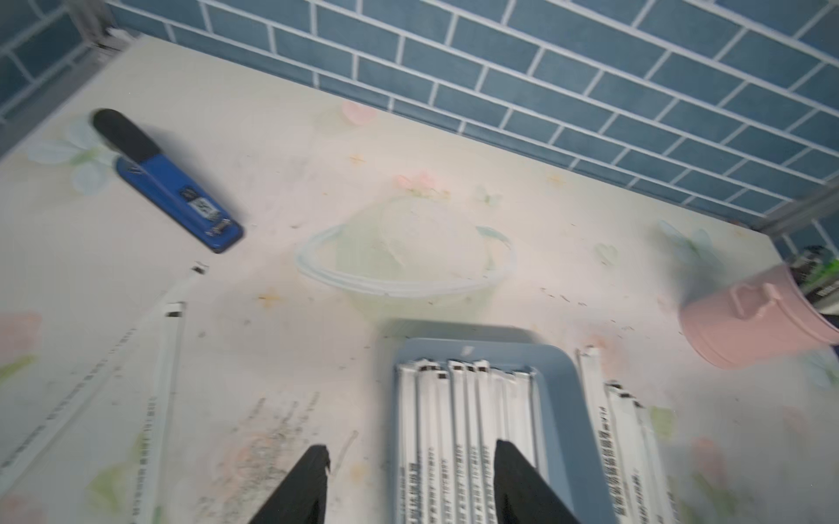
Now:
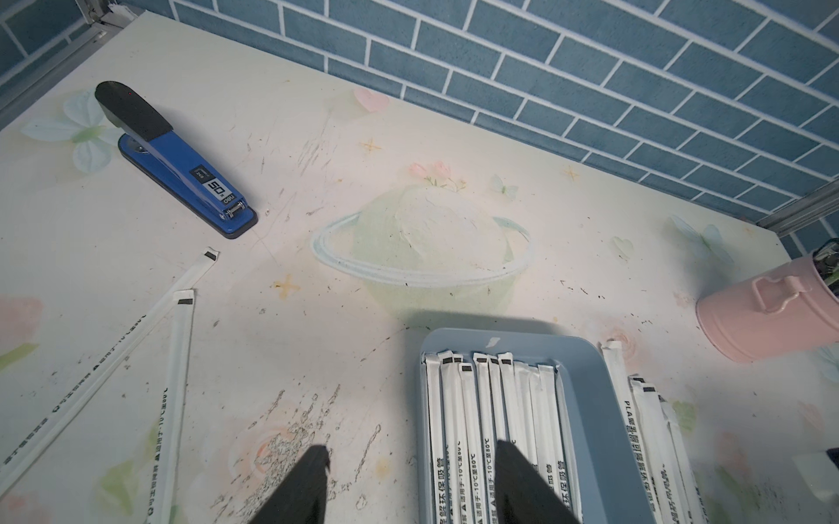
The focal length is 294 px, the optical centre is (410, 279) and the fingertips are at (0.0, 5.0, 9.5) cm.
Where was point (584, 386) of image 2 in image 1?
[558, 392]
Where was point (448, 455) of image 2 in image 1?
[420, 460]
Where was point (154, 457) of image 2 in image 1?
[140, 461]
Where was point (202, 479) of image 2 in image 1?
[186, 482]
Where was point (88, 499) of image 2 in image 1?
[81, 499]
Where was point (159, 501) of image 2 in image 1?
[144, 502]
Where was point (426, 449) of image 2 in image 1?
[399, 454]
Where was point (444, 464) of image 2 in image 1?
[416, 469]
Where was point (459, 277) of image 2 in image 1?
[439, 287]
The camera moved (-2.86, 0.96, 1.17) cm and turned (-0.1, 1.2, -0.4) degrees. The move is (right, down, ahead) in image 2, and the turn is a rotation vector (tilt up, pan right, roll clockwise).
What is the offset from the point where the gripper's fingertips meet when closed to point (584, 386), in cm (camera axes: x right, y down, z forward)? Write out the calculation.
In image 1: (558, 392)
Lens distortion: small
Without the rotation = (558, 392) rotated by (0.1, -1.2, 0.4) degrees = (549, 391)
Shift in x = 549 − 584 = -35 px
Pixels from centre = 549 − 410 = 139 px
Depth = (focal length × move right − pixels from centre × move ahead) / shift = (294 × (-2.86) − 139 × 1.17) / (-35) = (-840.84 − 162.63) / (-35) = -1003.47 / (-35) = 28.7 cm
Right of the camera ≈ 17.0 cm
Down from the camera ≈ 9.7 cm
From the fingertips = (right, down, depth) − fingertips = (17.0, 9.7, 28.7) − (0.0, 5.0, 9.5) = (17.0, 4.7, 19.2) cm
Would the fingertips close on that exact spot? no
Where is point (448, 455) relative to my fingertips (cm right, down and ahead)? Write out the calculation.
In image 1: (420, 460)
Lens distortion: small
Without the rotation = (420, 460) rotated by (0.1, -1.2, 0.4) degrees = (413, 459)
Shift in x = 413 − 448 = -35 px
Pixels from centre = 413 − 410 = 3 px
Depth = (focal length × move right − pixels from centre × move ahead) / shift = (294 × (-2.86) − 3 × 1.17) / (-35) = (-840.84 − 3.51) / (-35) = -844.35 / (-35) = 24.1 cm
Right of the camera ≈ 3.2 cm
Down from the camera ≈ 13.4 cm
From the fingertips = (right, down, depth) − fingertips = (3.2, 13.4, 24.1) − (0.0, 5.0, 9.5) = (3.2, 8.4, 14.6) cm
Would the fingertips close on that exact spot? no
